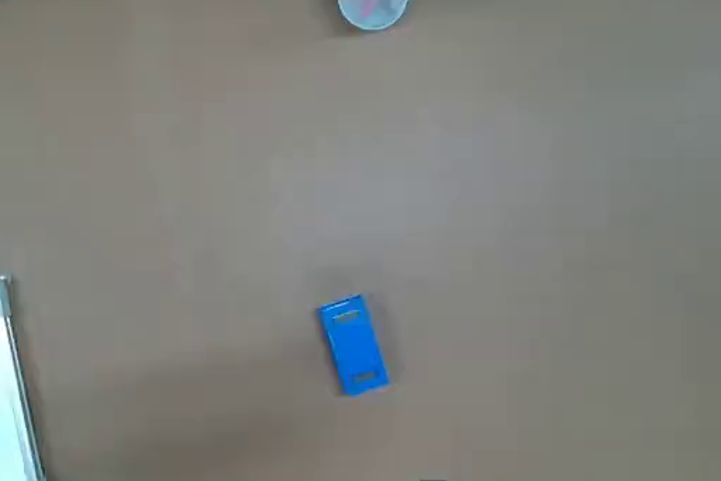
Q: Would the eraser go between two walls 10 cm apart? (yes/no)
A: Yes.
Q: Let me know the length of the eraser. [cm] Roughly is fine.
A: 11 cm.
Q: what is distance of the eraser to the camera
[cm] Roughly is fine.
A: 62 cm.
